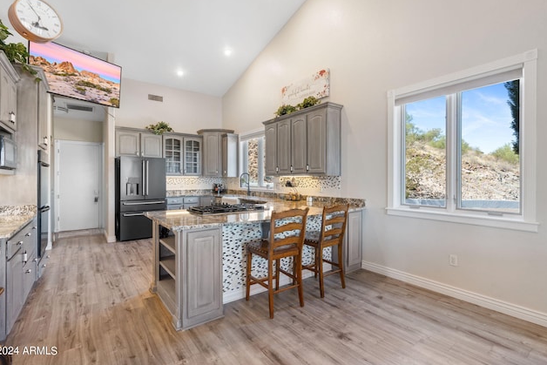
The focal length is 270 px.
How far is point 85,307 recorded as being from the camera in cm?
267

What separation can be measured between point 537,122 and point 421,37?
150 cm

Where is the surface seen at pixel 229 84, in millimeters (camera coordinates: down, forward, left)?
(-2431, 6639, 1086)

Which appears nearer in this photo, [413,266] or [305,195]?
[413,266]

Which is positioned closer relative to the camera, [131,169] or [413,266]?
[413,266]

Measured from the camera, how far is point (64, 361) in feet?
6.11

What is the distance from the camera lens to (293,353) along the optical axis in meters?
1.96

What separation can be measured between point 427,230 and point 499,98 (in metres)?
1.54

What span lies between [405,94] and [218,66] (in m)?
4.15

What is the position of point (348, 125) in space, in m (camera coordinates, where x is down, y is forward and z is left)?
(-0.84, 3.91, -1.09)

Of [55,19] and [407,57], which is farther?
[407,57]

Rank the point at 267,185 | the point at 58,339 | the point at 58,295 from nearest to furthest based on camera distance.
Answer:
the point at 58,339, the point at 58,295, the point at 267,185

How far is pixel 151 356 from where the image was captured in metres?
1.92

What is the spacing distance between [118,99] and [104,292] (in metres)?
3.64

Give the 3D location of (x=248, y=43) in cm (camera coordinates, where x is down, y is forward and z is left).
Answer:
(-276, 533, 49)

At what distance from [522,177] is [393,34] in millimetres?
2162

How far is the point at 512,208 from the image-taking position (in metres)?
2.59

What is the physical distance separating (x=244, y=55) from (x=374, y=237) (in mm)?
4427

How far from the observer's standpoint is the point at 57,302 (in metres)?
2.76

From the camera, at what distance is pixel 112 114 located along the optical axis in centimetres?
535

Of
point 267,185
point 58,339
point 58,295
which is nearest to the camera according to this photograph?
point 58,339

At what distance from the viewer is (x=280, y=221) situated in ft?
9.62

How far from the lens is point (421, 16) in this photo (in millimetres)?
3091
